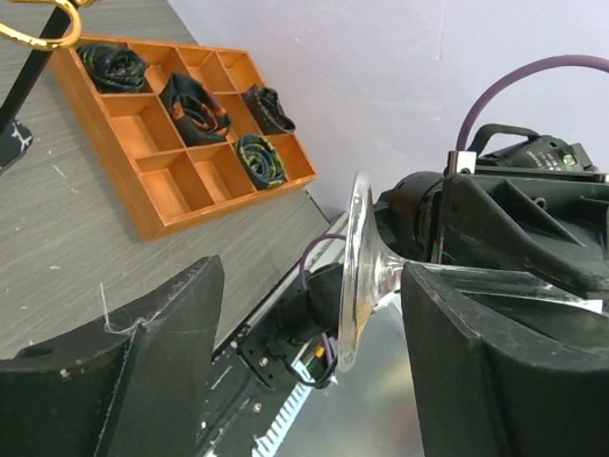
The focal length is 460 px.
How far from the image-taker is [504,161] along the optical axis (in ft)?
0.933

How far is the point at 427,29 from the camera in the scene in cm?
69.0

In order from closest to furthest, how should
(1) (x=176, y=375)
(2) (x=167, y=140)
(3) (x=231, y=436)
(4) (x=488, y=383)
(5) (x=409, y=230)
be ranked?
(4) (x=488, y=383)
(1) (x=176, y=375)
(5) (x=409, y=230)
(3) (x=231, y=436)
(2) (x=167, y=140)

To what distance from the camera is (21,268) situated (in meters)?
0.432

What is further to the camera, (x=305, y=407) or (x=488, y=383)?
(x=305, y=407)

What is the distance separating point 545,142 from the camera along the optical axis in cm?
29.4

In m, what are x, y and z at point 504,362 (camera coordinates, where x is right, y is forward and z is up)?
(0.031, 0.070, -0.021)

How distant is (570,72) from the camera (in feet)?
2.097

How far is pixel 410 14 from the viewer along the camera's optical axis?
68.9 cm

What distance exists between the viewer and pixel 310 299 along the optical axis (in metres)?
0.589

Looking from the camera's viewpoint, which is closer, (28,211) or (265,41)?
(28,211)

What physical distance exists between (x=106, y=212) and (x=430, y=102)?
517mm

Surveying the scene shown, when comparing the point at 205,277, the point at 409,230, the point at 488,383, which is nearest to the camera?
the point at 488,383

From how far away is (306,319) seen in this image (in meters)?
0.590

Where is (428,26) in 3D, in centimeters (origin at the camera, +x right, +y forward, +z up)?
(19.1, 68.7, 31.2)

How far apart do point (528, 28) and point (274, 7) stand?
1.335ft

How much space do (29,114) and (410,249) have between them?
45.2 cm

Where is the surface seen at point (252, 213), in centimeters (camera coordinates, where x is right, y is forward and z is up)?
(-7.8, 69.8, 2.3)

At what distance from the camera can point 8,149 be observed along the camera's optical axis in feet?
1.484

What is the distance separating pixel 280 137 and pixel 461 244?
1.988 feet

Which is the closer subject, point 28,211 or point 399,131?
point 28,211

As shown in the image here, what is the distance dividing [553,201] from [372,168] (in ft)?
2.107

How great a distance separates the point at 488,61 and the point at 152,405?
2.371ft
